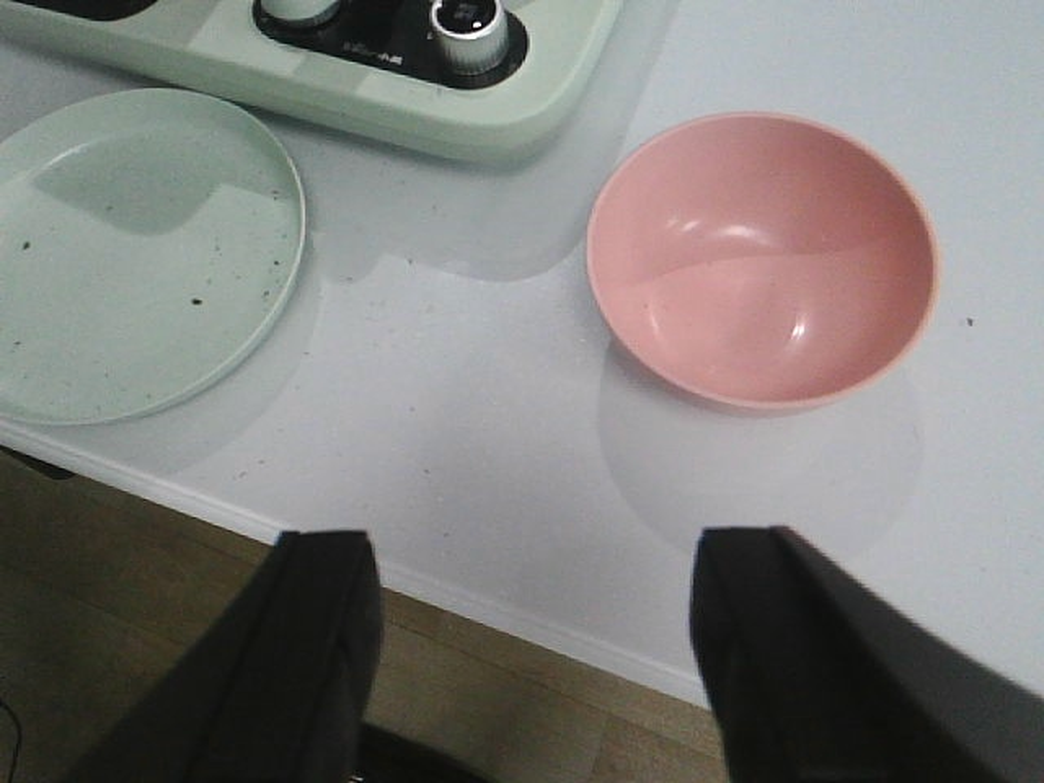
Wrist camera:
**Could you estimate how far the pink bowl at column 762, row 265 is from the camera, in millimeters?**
Approx. 367 millimeters.

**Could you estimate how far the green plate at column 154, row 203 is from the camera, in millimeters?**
Approx. 408 millimeters.

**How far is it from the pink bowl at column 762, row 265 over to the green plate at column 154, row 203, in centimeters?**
Approx. 30.0 centimeters.

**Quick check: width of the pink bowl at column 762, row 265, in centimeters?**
Approx. 13.3 centimeters.

